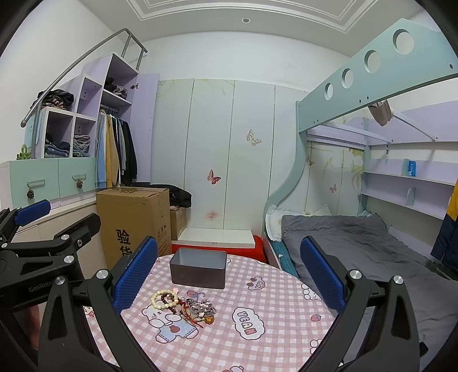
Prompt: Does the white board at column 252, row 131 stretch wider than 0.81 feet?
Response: yes

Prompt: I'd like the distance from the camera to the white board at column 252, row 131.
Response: 5.1 feet

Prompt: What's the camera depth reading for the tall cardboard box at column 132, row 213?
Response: 3.0 feet

